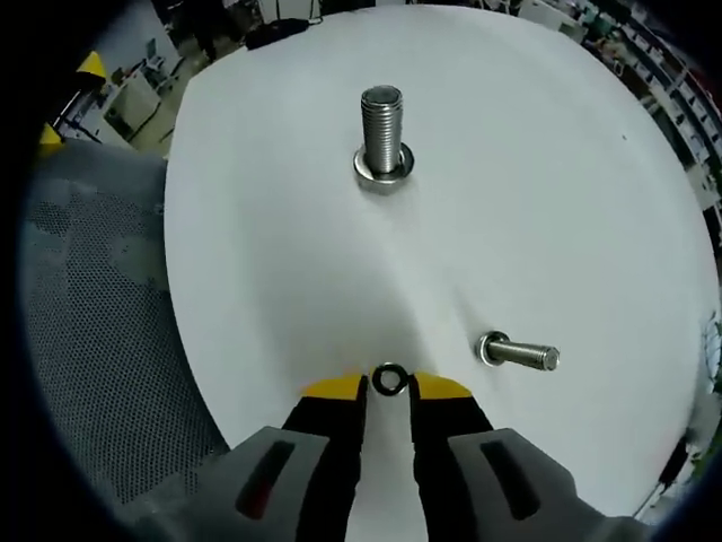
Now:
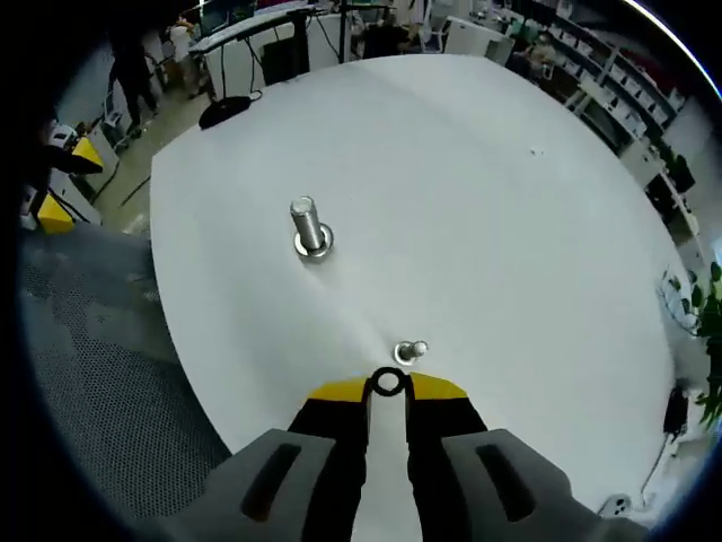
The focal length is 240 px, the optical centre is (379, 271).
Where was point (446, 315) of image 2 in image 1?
[542, 300]
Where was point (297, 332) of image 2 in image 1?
[339, 290]
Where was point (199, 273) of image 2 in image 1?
[216, 196]
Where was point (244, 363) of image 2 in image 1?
[255, 323]
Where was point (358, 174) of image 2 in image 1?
[444, 101]
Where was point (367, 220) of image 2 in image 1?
[456, 153]
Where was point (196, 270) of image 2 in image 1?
[215, 192]
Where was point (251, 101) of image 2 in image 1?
[309, 24]
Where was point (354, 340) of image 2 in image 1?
[423, 315]
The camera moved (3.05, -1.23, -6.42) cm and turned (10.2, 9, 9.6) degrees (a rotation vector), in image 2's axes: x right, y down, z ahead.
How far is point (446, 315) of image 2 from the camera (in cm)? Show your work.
Same point in image 1: (542, 300)
Lens distortion: too large to triangulate
Depth by eye: about 20.7 cm
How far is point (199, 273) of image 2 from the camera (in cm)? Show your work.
Same point in image 1: (216, 196)
Lens distortion: too large to triangulate
Depth by eye: about 20.4 cm
